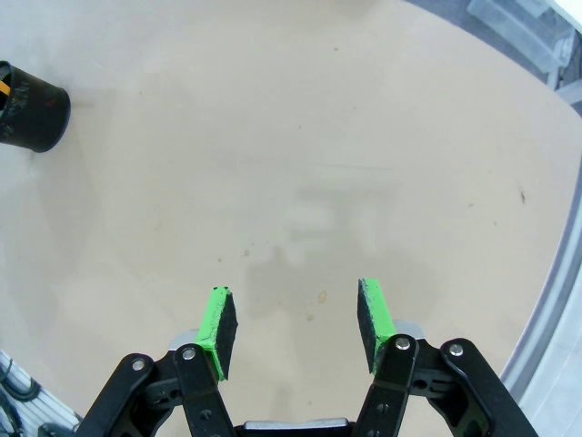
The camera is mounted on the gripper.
From the viewpoint of this shot, is point (276, 183) under 0.1 m away?
A: Yes
B: No
B
What's the camera depth reading for point (520, 181)?
A: 0.256 m
B: 0.169 m
A
How far is point (192, 391) from where the picture was taken?
A: 0.079 m
B: 0.120 m
A
How far back from the lens is point (357, 277)?
A: 0.429 m
B: 0.275 m
C: 0.668 m
D: 1.041 m
B
